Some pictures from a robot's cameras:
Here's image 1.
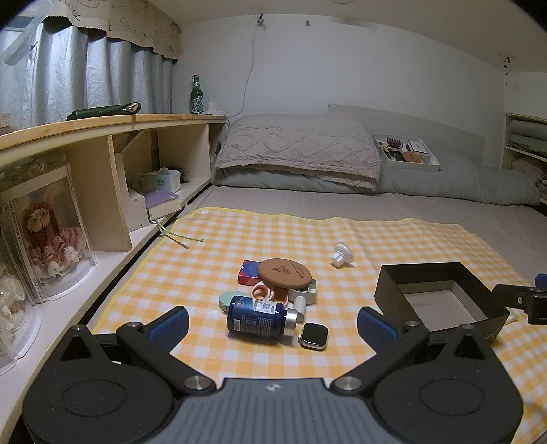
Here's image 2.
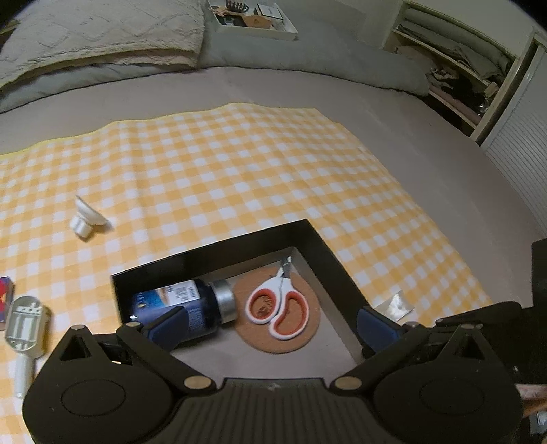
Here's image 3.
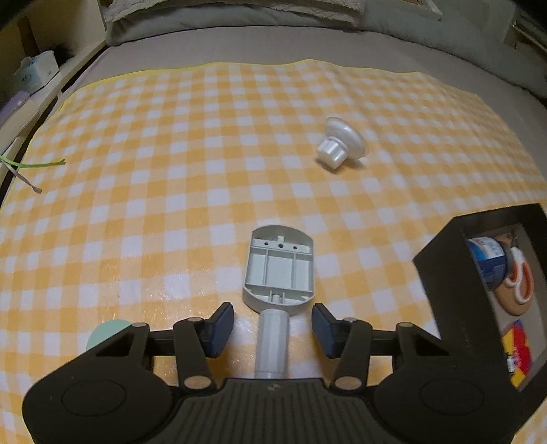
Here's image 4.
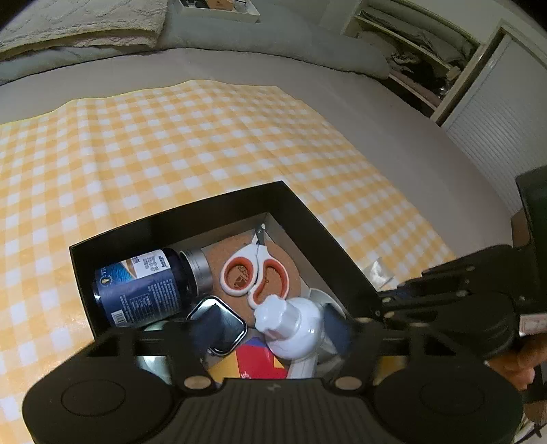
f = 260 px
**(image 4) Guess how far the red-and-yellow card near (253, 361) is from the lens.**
181 millimeters.

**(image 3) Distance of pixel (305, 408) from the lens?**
52 millimeters.

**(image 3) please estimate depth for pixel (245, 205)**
222 millimeters.

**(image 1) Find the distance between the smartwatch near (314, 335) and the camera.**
344 millimeters.

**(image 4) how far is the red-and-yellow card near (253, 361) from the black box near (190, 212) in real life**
127 millimeters.

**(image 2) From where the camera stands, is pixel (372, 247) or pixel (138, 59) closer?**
Pixel (372, 247).

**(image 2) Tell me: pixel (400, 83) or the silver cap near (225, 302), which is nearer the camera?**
The silver cap near (225, 302).

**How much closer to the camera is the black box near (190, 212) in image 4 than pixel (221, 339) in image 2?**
36 millimeters.

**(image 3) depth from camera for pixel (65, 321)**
148 millimeters.

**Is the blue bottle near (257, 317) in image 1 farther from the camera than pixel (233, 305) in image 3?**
Yep.

